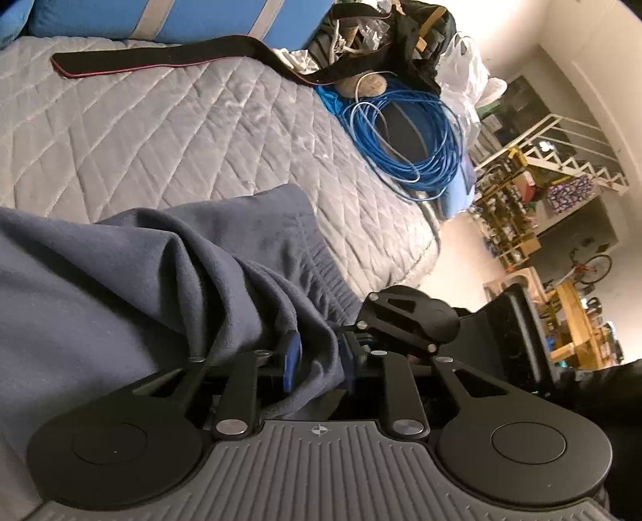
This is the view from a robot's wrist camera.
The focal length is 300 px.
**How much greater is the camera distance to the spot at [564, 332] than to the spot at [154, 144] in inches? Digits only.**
78.5

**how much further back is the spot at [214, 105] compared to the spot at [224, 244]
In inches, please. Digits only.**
5.3

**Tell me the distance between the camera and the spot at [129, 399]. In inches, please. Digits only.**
2.4

